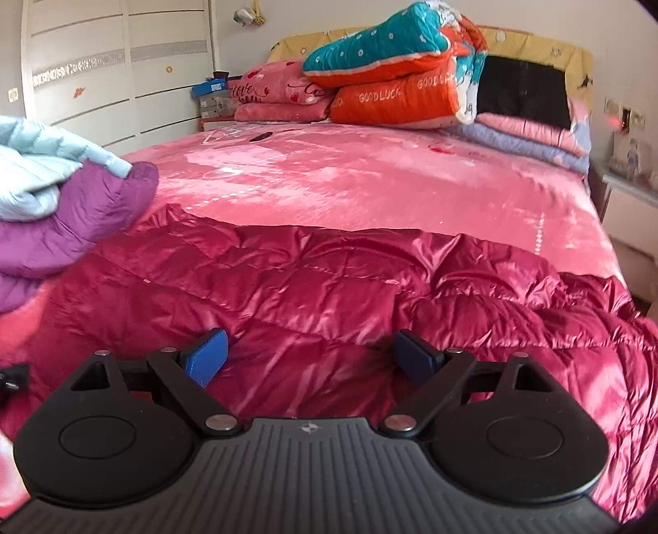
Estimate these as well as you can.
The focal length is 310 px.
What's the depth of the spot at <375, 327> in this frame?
14.6 centimetres.

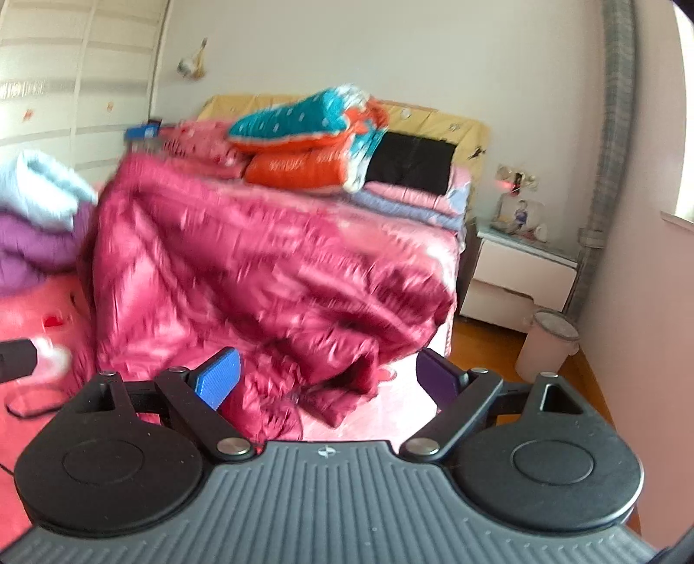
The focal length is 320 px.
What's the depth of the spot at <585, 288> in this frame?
132.8 centimetres.

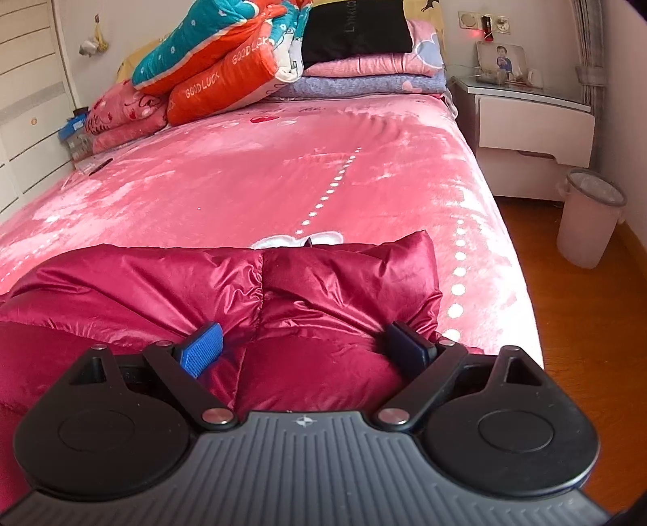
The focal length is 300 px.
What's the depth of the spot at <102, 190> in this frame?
50.0 centimetres.

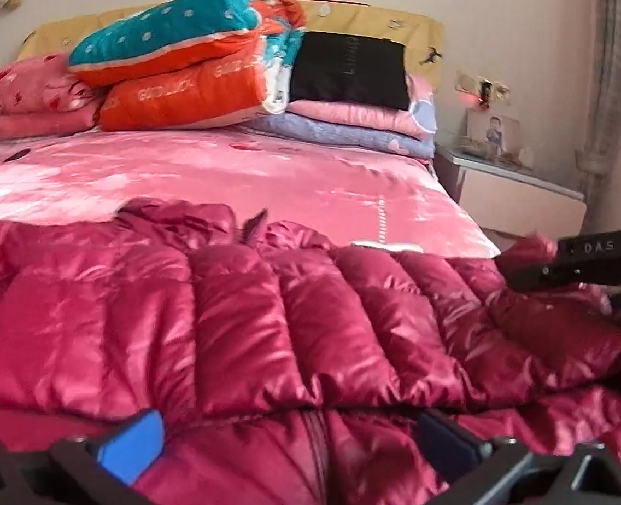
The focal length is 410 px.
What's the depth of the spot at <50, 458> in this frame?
7.2 centimetres.

